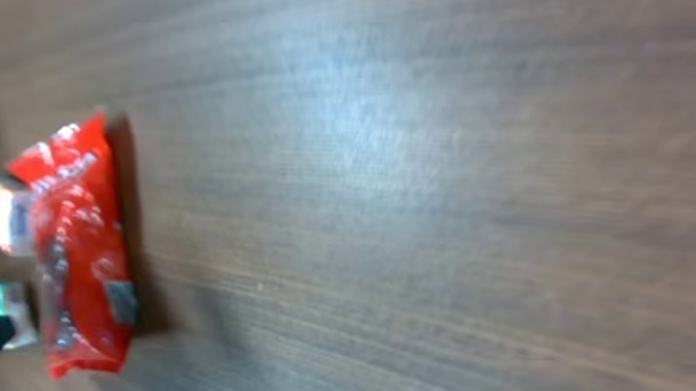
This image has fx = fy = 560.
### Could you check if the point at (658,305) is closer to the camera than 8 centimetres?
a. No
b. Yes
a

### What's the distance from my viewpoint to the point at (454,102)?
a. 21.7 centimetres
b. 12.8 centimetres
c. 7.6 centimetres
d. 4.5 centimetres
a

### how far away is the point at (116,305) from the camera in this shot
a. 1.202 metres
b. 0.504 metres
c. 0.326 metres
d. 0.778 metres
c

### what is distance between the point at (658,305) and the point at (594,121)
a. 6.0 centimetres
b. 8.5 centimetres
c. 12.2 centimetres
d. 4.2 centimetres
a

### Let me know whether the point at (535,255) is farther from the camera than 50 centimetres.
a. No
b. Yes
a

